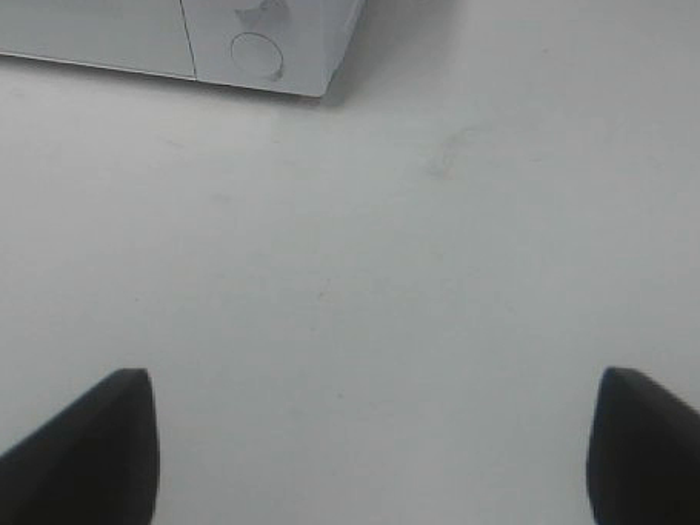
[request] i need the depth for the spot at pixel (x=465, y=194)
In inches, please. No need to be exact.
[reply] 19 in.
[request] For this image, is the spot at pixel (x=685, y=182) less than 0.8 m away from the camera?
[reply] Yep.
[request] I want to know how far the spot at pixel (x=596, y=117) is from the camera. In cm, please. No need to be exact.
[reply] 53 cm.
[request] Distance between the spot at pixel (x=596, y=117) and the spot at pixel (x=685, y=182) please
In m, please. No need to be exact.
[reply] 0.08 m.
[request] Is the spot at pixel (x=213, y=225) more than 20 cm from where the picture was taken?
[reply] Yep.
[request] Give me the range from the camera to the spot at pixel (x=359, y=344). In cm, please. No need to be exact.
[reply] 41 cm.
